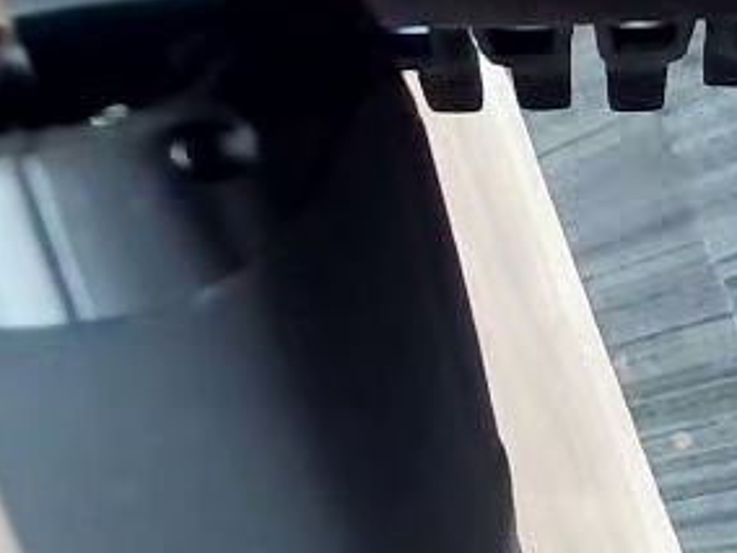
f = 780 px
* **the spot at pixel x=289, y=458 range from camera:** 2.5 inches
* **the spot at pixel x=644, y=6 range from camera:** 2.9 inches
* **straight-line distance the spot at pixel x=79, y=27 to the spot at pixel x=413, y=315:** 1.3 inches
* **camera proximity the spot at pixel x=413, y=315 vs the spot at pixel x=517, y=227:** The spot at pixel x=413, y=315
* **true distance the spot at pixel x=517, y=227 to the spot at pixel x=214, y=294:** 22.6 inches
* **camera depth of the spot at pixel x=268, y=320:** 2.3 inches
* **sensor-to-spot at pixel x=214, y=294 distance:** 2.2 inches
